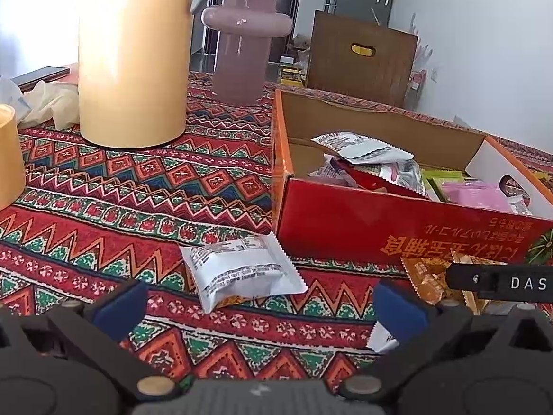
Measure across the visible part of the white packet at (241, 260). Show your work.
Actual size ≈ 4.4 cm
Opposite edges: (237, 238), (250, 299)
Size in pixels = sqrt((250 - 237)^2 + (299 - 238)^2) = 62 px
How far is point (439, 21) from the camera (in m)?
1.779
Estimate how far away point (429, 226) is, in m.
0.257
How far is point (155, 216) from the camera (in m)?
0.292
